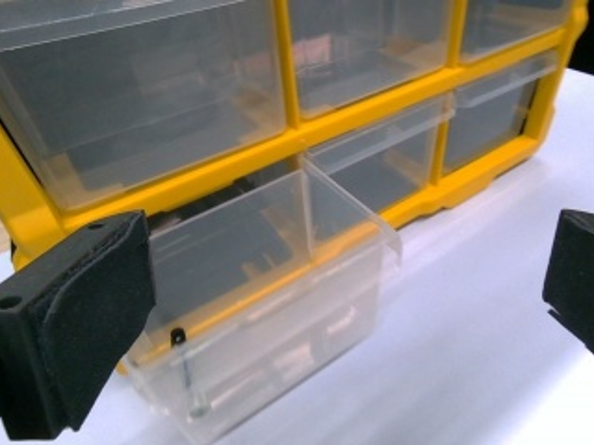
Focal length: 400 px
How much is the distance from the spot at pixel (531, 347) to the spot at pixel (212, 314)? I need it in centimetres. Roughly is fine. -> I'd say 19 centimetres.
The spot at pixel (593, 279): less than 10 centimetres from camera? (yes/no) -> Yes
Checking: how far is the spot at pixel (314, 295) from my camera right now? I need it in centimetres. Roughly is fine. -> It's about 17 centimetres away.
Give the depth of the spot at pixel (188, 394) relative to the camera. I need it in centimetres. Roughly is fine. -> 17 centimetres or so.
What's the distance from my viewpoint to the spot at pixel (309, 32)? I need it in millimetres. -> About 193 millimetres from the camera.
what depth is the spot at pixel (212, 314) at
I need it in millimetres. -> Its depth is about 244 millimetres.
